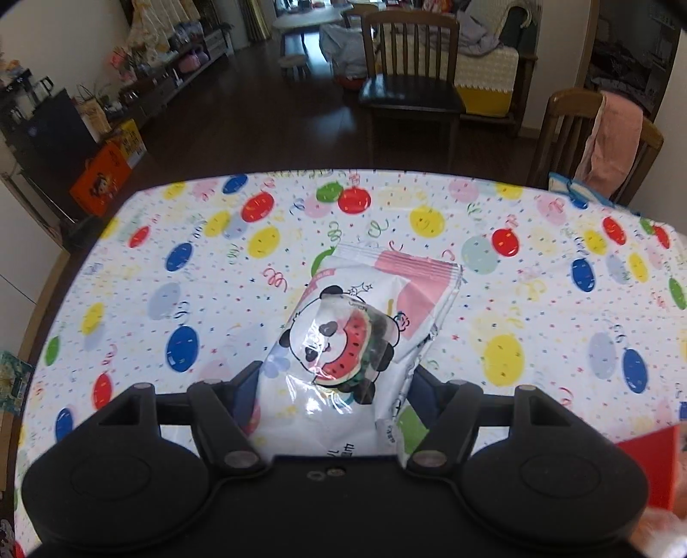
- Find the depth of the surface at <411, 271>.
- 15 centimeters
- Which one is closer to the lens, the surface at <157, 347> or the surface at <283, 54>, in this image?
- the surface at <157, 347>
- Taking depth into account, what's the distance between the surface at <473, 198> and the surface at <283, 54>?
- 293 centimeters
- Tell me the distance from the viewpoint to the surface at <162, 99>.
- 216 centimeters
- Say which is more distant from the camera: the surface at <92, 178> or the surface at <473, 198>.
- the surface at <92, 178>
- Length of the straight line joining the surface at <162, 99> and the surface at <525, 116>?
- 283 centimeters
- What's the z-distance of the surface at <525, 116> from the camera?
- 137 centimeters
